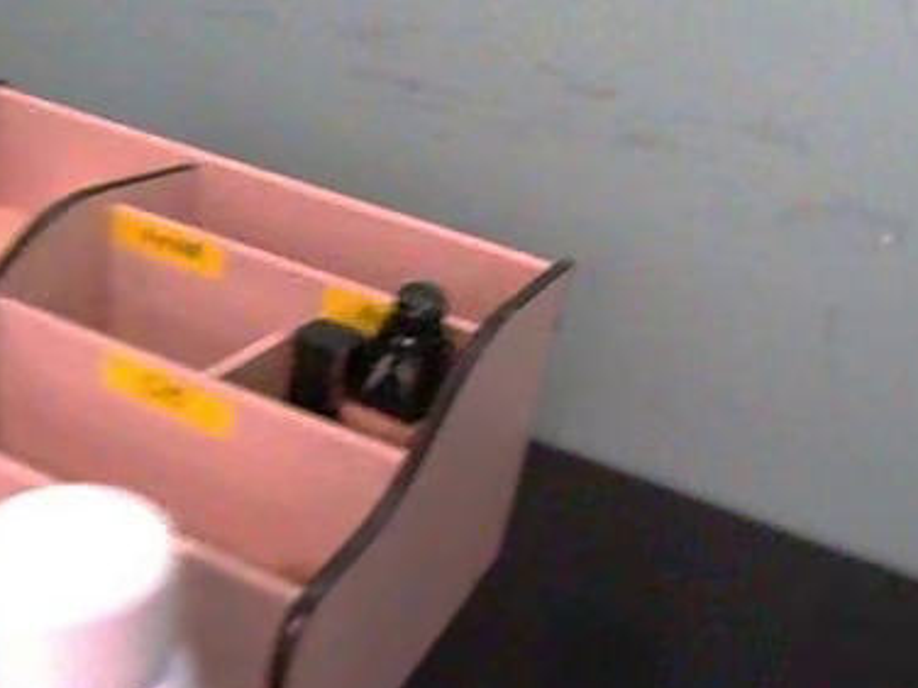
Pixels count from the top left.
Query: Could you tell me the width of the small dark bottle located at [399, 369] in cm? Leave out the unit.
Result: 2.4
Query: Actual length of the small dark bottle located at [399, 369], please. Report lengths in cm. Leave out the unit.
Result: 4.1
